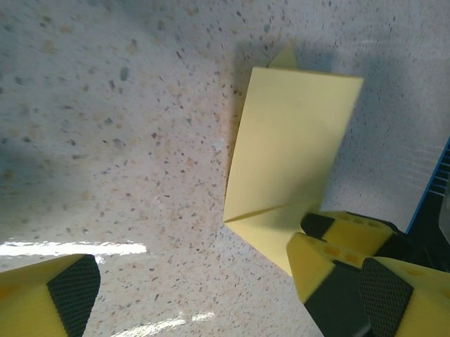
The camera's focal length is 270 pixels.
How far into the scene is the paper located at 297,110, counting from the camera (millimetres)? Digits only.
170
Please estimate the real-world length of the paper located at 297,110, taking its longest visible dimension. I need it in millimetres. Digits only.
125
